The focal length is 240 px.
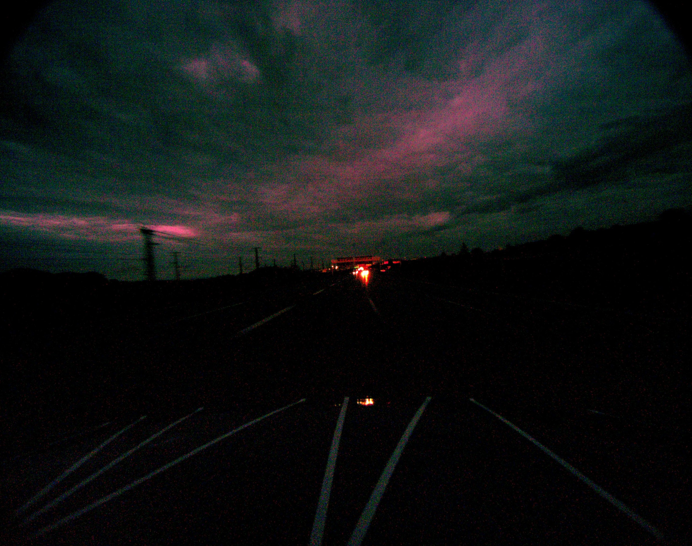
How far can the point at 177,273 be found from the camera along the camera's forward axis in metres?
77.1

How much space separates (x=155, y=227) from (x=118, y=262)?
832cm

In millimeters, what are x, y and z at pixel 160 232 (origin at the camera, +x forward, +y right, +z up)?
(41298, -31752, 7437)

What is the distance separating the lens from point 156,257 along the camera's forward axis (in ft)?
135

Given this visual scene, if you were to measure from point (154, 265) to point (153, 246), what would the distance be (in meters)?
3.19

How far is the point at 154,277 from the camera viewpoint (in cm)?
4073

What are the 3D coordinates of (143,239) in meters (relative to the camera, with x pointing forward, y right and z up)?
(39.92, -33.44, 5.93)

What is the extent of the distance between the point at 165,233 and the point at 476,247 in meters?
77.0

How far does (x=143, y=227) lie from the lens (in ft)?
131

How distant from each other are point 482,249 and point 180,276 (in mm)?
94150

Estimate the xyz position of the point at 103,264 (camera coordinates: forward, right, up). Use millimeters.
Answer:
(38096, -38202, 1740)

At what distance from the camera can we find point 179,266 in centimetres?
7756

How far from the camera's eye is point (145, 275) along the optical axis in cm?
3966

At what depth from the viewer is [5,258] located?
27.5 meters

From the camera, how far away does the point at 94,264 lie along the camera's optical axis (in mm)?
37130

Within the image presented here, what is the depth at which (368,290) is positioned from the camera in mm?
21786
